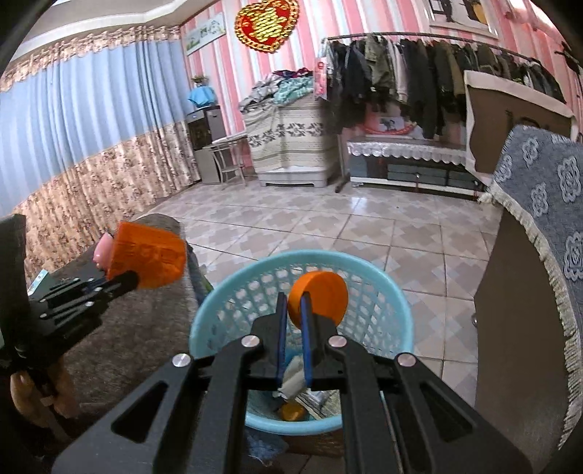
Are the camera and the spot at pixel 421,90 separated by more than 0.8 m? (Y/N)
Y.

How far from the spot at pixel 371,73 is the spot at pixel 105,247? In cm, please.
180.9 cm.

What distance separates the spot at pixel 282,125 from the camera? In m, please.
1.786 m.

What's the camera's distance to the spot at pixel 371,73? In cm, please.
124.4 cm.

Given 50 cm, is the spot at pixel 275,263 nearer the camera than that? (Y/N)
Y.

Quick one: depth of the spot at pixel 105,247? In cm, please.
35.1 cm.

